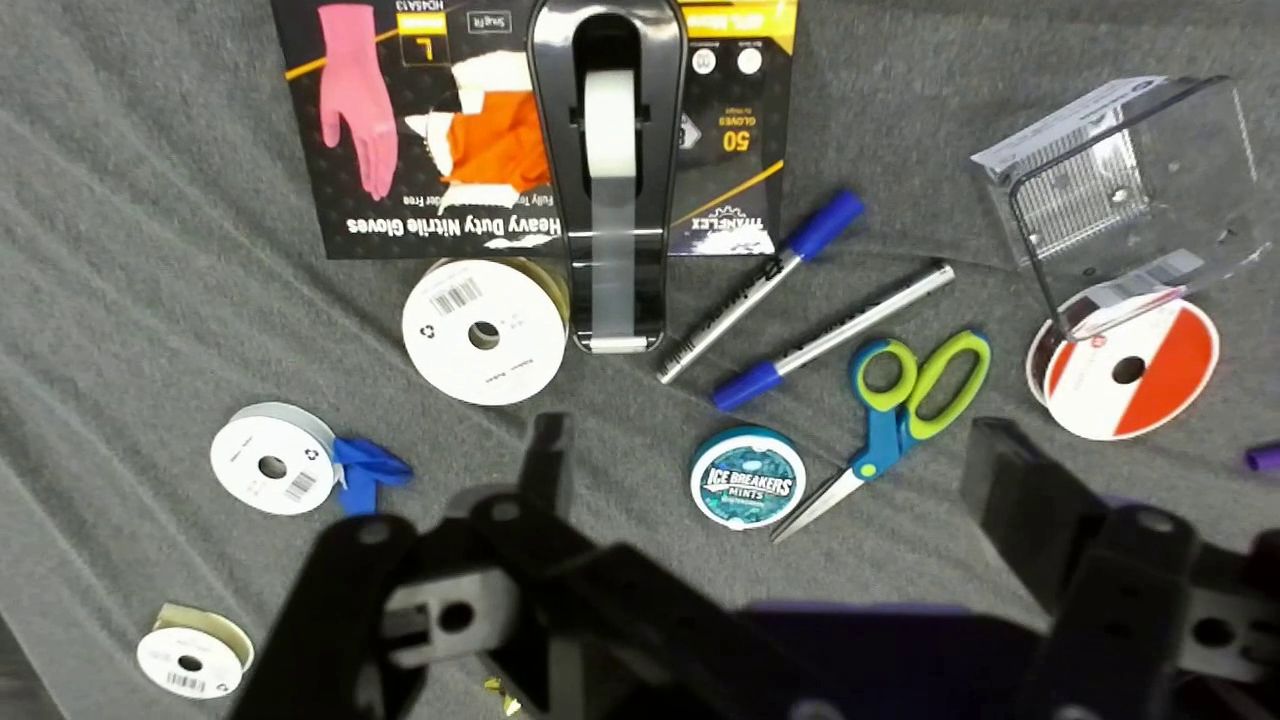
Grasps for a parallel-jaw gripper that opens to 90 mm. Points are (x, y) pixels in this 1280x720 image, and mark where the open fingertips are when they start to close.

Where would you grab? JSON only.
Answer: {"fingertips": [[682, 481], [809, 461]]}

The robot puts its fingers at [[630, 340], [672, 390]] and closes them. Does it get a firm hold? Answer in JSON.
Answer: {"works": false, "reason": "off_balance"}

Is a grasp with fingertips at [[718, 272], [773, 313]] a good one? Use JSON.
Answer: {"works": true}

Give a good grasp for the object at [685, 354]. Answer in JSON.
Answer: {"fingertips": [[730, 273], [768, 308]]}

